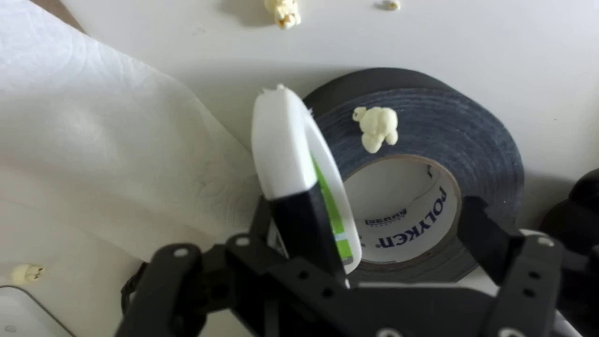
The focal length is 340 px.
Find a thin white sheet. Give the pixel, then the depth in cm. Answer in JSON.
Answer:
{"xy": [117, 141], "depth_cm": 21.0}

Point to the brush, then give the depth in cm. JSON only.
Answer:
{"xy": [285, 150], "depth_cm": 13.0}

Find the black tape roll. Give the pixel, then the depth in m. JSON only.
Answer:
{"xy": [486, 145], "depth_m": 0.186}

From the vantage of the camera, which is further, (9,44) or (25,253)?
(25,253)

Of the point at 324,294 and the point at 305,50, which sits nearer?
the point at 324,294

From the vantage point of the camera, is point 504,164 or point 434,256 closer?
point 504,164

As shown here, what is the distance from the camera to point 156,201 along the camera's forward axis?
0.228 metres

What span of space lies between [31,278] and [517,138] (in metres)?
0.378

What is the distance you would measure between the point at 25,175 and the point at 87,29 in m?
0.104

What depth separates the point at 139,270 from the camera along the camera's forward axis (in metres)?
0.269

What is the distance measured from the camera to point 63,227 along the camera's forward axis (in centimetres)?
25.2

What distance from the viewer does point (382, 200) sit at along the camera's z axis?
0.254m

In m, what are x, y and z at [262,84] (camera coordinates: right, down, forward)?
(-0.024, -0.053, 0.209)

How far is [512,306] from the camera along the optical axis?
0.255 ft

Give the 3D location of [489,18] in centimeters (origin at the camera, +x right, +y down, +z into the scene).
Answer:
(10.8, -8.7, 19.8)

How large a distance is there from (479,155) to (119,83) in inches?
8.15

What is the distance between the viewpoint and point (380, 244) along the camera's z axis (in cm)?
23.9

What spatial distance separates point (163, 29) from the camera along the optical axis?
0.627ft

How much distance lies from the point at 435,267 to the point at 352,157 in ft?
0.349

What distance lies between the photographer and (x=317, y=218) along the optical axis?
0.133 meters
